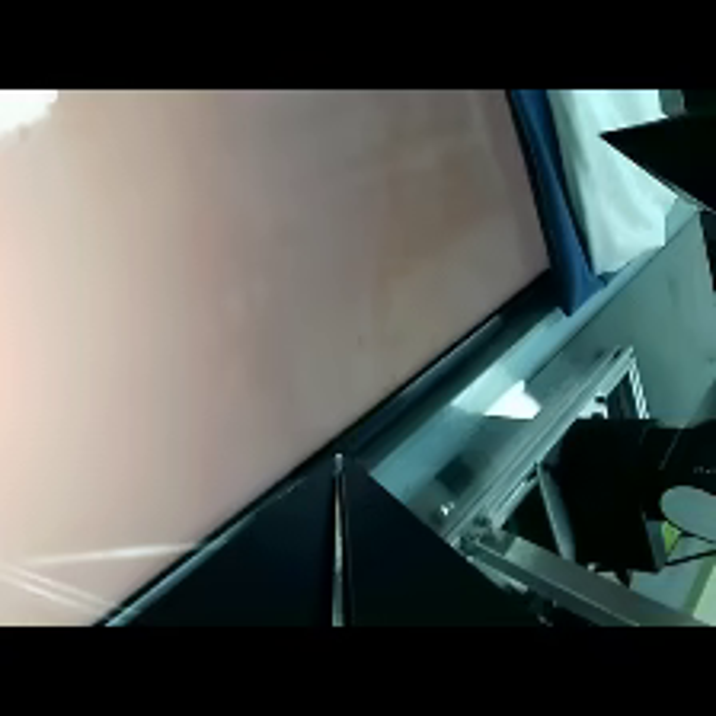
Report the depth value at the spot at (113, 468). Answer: Estimated at 0.40 m.
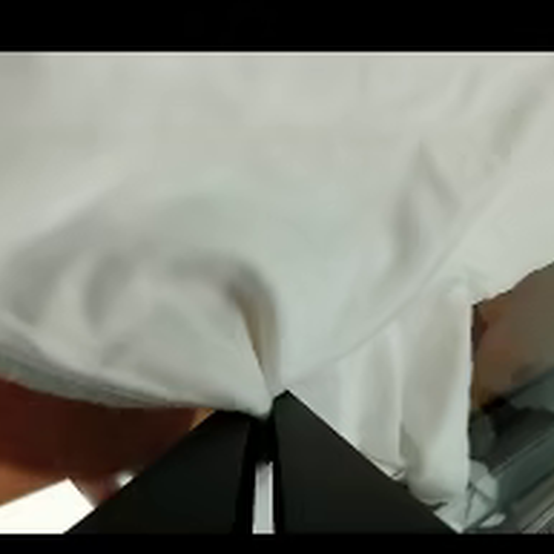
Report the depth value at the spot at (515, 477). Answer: Estimated at 0.49 m.
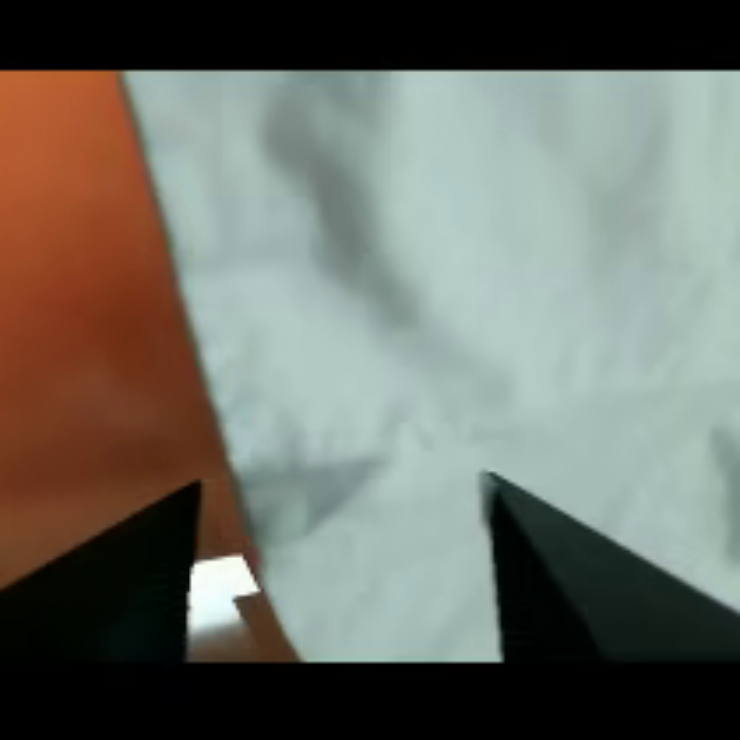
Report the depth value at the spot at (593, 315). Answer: Estimated at 0.24 m.
